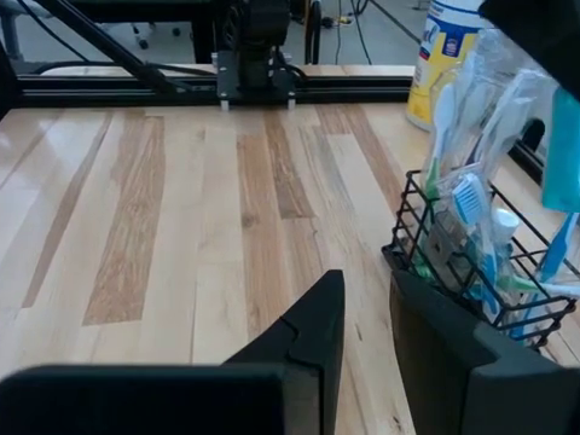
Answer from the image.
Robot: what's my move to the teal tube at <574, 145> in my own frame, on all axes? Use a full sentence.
The fingertips will meet the teal tube at <574, 145> after a gripper-frame move of 11.7 centimeters to the right, 2.0 centimeters up and 10.8 centimeters forward.
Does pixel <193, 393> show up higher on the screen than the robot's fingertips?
No.
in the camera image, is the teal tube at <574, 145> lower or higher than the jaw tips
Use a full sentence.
The teal tube at <574, 145> is higher in the camera image.
